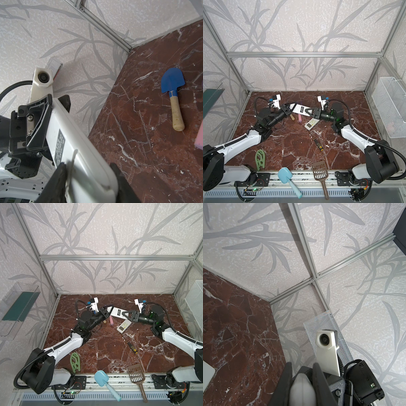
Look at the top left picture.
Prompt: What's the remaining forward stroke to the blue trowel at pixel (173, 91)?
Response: 23.7 centimetres

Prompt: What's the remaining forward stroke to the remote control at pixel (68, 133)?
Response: 1.2 centimetres

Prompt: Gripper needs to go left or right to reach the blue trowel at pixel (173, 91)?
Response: right

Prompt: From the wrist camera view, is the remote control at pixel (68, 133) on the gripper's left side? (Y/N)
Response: Y

